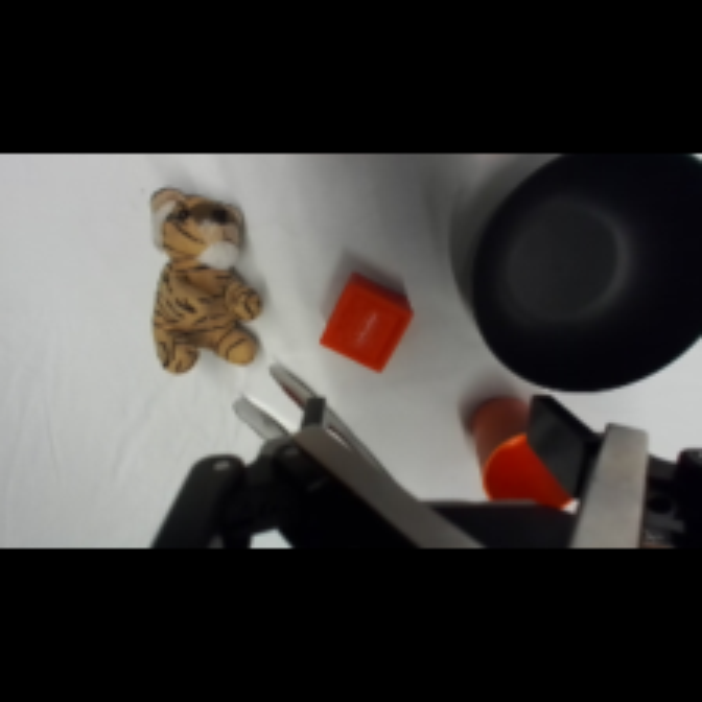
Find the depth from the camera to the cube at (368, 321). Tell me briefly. It's roughly 11.8 inches from the lens.
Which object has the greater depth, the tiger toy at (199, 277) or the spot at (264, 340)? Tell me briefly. Probably the spot at (264, 340).
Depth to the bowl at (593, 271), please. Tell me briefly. Around 12.6 inches.
